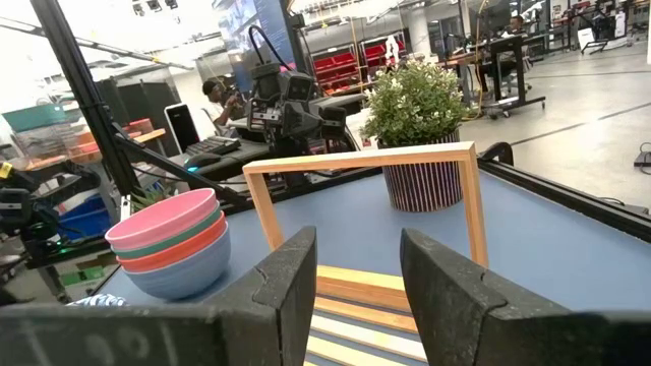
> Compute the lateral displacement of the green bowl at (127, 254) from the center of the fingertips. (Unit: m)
left: 0.258 m
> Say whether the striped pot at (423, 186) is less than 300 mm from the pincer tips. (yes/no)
no
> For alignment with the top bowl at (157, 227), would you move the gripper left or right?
left
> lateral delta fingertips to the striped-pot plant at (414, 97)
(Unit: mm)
right: 124 mm
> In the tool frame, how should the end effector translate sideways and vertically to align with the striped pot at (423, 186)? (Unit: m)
right: 0.143 m, down: 0.130 m
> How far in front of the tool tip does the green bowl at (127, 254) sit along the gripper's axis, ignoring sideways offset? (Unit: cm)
25.3 cm
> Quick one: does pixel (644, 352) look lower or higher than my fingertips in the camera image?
lower
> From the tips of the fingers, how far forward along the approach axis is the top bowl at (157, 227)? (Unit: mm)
266 mm
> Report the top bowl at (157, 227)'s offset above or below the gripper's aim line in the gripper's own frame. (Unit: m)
down: 0.137 m
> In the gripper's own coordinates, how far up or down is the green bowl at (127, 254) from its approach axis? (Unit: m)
down: 0.169 m
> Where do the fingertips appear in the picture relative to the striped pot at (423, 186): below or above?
below
